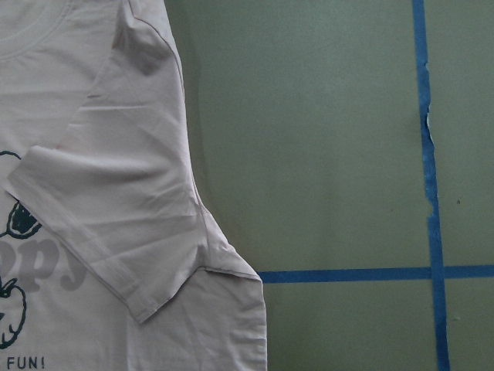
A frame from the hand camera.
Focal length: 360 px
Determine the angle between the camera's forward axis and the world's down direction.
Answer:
6 degrees
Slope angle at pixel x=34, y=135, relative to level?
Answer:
2 degrees
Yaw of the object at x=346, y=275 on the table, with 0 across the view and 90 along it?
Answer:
2 degrees
